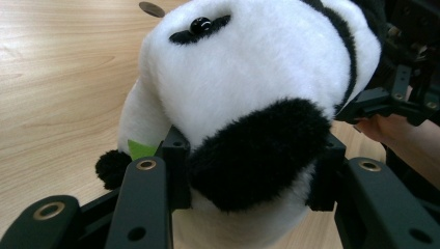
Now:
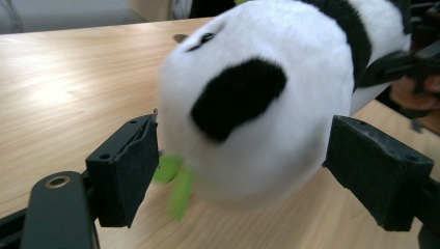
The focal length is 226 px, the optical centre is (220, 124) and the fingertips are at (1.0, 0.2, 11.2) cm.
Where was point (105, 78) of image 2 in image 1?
[52, 38]
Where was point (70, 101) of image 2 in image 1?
[3, 60]
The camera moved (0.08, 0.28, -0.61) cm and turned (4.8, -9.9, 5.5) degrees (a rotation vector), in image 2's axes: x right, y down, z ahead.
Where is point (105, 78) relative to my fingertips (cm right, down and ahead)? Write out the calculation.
In image 1: (52, 38)
Lens distortion: small
Without the rotation = (52, 38) rotated by (-4.8, 9.9, -5.5) degrees = (104, 79)
Parallax in x = 104 - 105 = -1 px, too small to triangulate
Depth by eye ≈ 29.6 cm
Right of the camera ≈ -15.2 cm
Down from the camera ≈ -6.1 cm
From the fingertips = (right, down, depth) - fingertips = (-15.2, -6.1, 29.6) - (1.0, 0.2, 11.2) = (-16.2, -6.3, 18.4) cm
Would the fingertips close on that exact spot? no
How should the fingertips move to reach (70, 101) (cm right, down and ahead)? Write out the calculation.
In image 1: (3, 60)
Lens distortion: small
Without the rotation = (3, 60) rotated by (-4.8, 9.9, -5.5) degrees = (67, 103)
Parallax in x = 67 - 70 = -3 px, too small to triangulate
Depth by eye ≈ 25.2 cm
Right of the camera ≈ -16.9 cm
Down from the camera ≈ -2.6 cm
From the fingertips = (right, down, depth) - fingertips = (-16.9, -2.6, 25.2) - (1.0, 0.2, 11.2) = (-17.9, -2.8, 14.0) cm
Would the fingertips close on that exact spot? no
